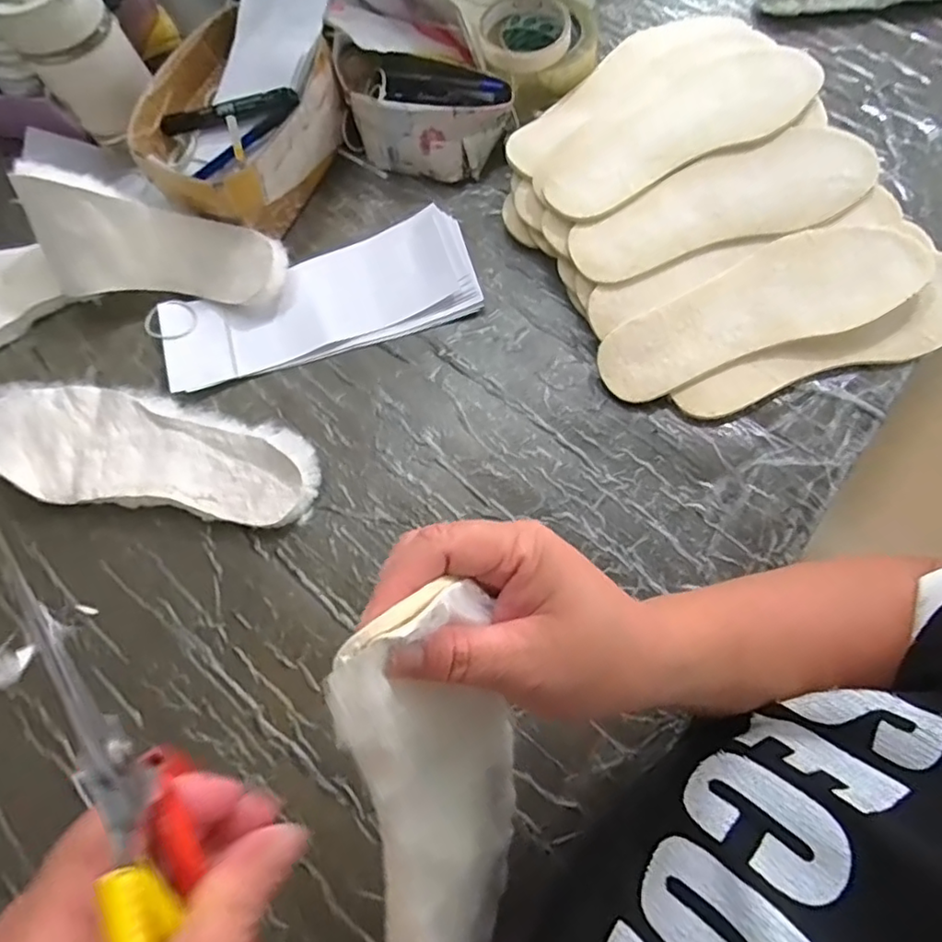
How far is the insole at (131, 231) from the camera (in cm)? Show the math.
Edges: (16, 198), (287, 263)
True size across the view ≈ 23.9 cm
Size in pixels = √((287 − 16)² + (263 − 198)²) = 279 px
Focal length ≈ 610 px
Depth = focal length × true size / size in pixels = 610 × 23.9 / 279 = 52.3 cm
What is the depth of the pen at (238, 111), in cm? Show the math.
Edges: (160, 129), (298, 96)
True size across the view ≈ 12.3 cm
Size in pixels = √((298 − 160)² + (129 − 96)²) = 142 px
Depth = focal length × true size / size in pixels = 610 × 12.3 / 142 = 52.8 cm
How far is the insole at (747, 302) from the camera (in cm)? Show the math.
Edges: (597, 362), (926, 246)
True size across the view ≈ 27.9 cm
Size in pixels = √((926 − 597)² + (362 − 246)²) = 349 px
Depth = focal length × true size / size in pixels = 610 × 27.9 / 349 = 48.8 cm
